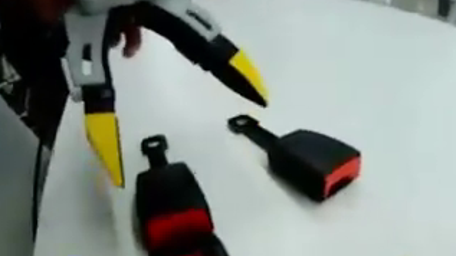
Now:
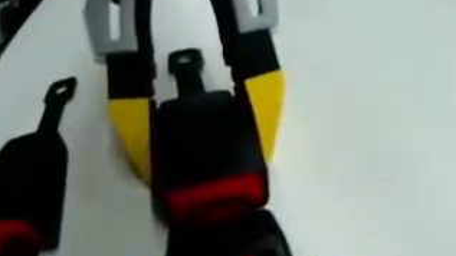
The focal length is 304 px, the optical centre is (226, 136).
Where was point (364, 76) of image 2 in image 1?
[362, 113]
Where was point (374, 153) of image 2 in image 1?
[383, 152]
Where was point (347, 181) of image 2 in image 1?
[373, 167]
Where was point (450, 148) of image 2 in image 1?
[427, 142]
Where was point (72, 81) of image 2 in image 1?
[158, 136]
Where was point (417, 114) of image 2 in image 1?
[401, 128]
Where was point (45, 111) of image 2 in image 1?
[146, 157]
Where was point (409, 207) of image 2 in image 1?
[412, 174]
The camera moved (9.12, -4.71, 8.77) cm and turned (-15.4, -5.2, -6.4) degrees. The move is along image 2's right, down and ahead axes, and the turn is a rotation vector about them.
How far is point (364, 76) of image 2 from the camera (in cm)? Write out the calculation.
In image 1: (362, 113)
Lens distortion: too large to triangulate
Depth ~ 21.9 cm
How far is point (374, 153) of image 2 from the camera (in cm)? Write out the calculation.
In image 1: (383, 152)
Lens distortion: too large to triangulate
Depth ~ 16.8 cm
